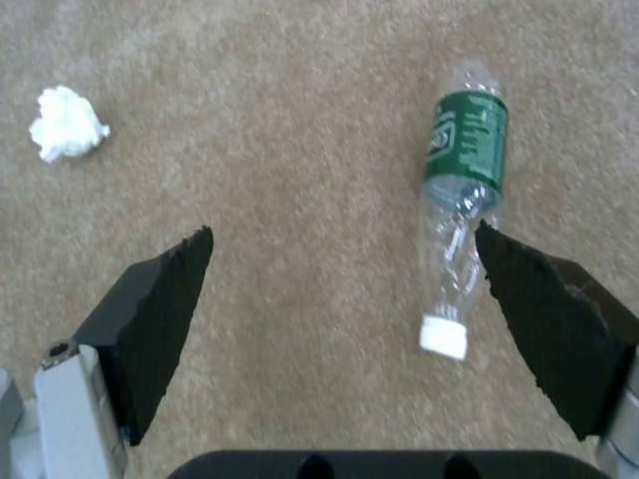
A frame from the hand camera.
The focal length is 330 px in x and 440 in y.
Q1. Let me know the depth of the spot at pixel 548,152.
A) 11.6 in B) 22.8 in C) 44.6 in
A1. A)

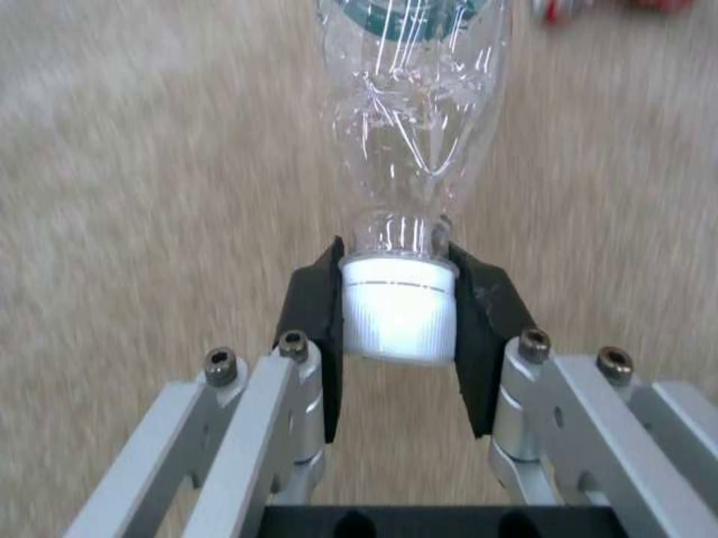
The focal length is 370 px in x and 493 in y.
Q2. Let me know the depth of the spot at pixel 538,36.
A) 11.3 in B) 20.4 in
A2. A)

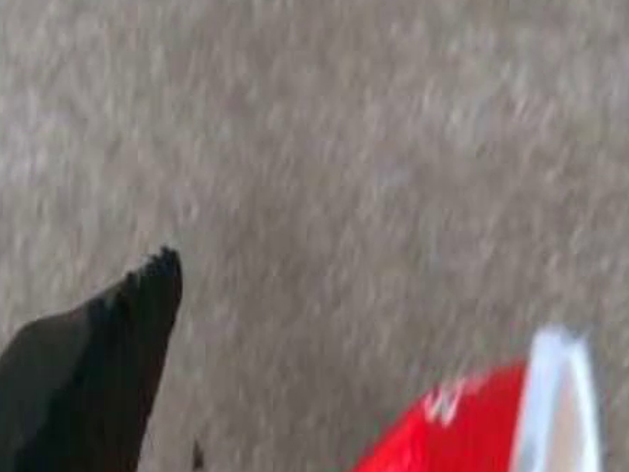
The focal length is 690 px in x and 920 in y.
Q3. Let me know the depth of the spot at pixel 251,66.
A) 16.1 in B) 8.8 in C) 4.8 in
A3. B)

